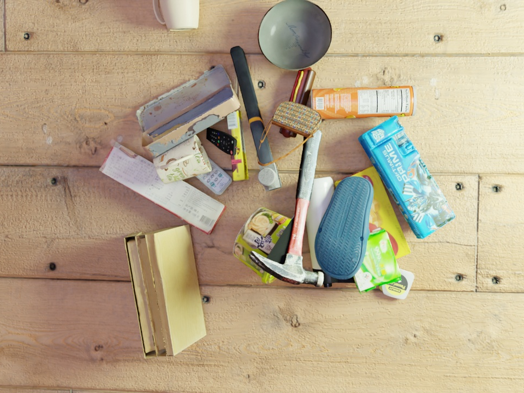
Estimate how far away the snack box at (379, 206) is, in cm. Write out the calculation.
Edge pixels: (361, 171), (397, 258)
True size across the view ≈ 19.8 cm
Size in the image = √((397 - 361)² + (258 - 171)²) = 94 px
Focal length ≈ 500 px
Distance = focal length · true size / size in the image = 500 · 19.8 / 94 = 105.3 cm
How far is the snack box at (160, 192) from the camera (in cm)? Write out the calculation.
Edge pixels: (107, 156), (217, 220)
True size across the view ≈ 27.4 cm
Size in the image = √((217 - 107)² + (220 - 156)²) = 127 px
Distance = focal length · true size / size in the image = 500 · 27.4 / 127 = 107.9 cm
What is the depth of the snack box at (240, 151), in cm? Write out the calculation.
Edge pixels: (233, 112), (241, 180)
True size across the view ≈ 14.5 cm
Size in the image = √((241 - 233)² + (180 - 112)²) = 68 px
Distance = focal length · true size / size in the image = 500 · 14.5 / 68 = 106.6 cm
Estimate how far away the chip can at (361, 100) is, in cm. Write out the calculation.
Edge pixels: (307, 105), (415, 101)
True size across the view ≈ 22.5 cm
Size in the image = √((415 - 307)² + (105 - 101)²) = 108 px
Distance = focal length · true size / size in the image = 500 · 22.5 / 108 = 104.2 cm
